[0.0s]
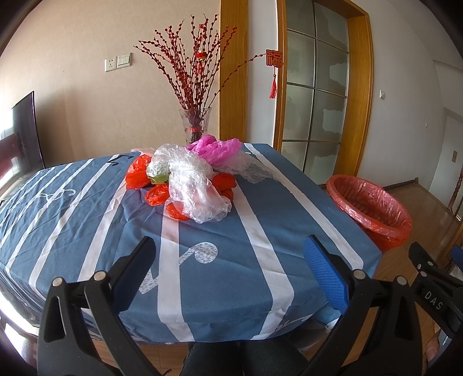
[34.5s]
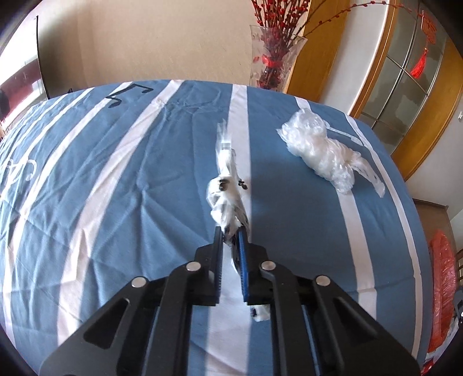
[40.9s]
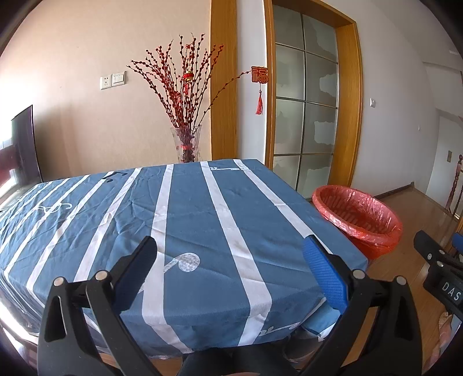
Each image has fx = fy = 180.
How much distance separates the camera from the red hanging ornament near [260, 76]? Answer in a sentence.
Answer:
The depth of the red hanging ornament near [260, 76] is 20.4 inches.
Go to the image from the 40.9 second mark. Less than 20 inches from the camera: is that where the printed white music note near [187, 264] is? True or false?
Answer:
True.
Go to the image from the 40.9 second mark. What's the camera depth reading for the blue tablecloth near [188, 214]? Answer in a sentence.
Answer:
The blue tablecloth near [188, 214] is at a depth of 14.2 inches.
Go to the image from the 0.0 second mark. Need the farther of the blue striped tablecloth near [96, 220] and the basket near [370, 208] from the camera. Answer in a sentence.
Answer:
Comparing the basket near [370, 208] and the blue striped tablecloth near [96, 220], the more distant object is the basket.
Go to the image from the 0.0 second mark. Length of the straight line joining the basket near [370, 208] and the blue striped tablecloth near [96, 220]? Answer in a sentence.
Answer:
The estimated distance from the blue striped tablecloth near [96, 220] to the basket near [370, 208] is 29.8 inches.
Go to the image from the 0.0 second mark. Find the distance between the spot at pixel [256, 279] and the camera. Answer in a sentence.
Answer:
The spot at pixel [256, 279] lies at roughly 7.8 inches from the camera.
